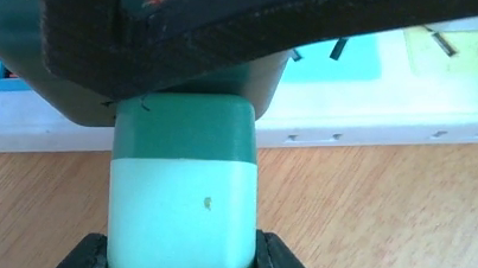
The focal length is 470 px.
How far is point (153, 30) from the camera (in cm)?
6.4
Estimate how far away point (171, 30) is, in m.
0.06
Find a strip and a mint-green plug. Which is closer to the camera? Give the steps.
Strip: pixel (395, 116), depth ≈ 12.5 cm
Mint-green plug: pixel (183, 228), depth ≈ 8.0 cm
Comparison: 8.0 < 12.5
Answer: mint-green plug
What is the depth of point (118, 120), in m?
0.09
